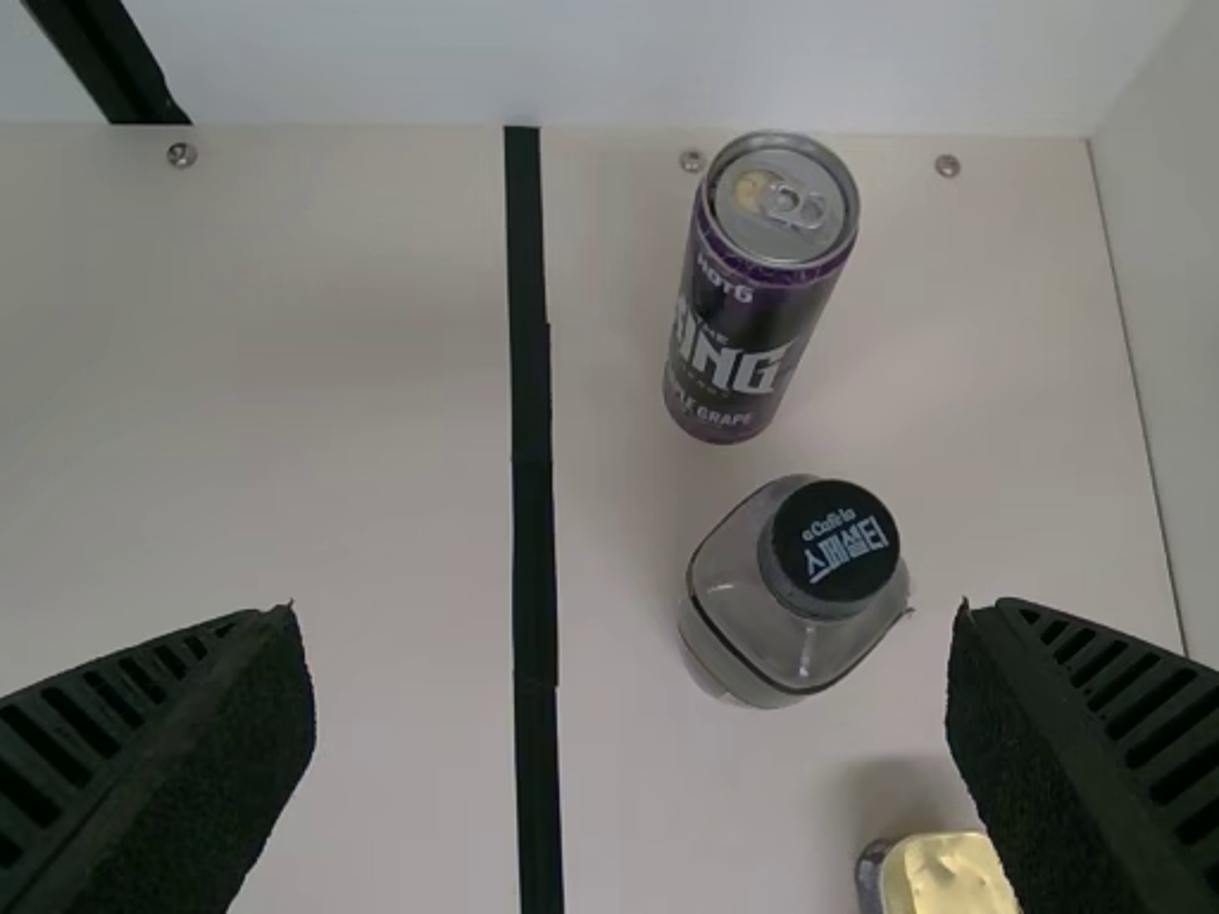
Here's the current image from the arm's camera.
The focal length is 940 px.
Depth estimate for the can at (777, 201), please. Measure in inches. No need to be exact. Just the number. 12
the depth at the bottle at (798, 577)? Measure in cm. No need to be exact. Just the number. 27
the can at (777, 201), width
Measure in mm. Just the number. 54
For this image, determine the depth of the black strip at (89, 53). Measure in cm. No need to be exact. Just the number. 42
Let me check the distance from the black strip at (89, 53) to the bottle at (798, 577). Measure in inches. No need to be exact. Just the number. 16
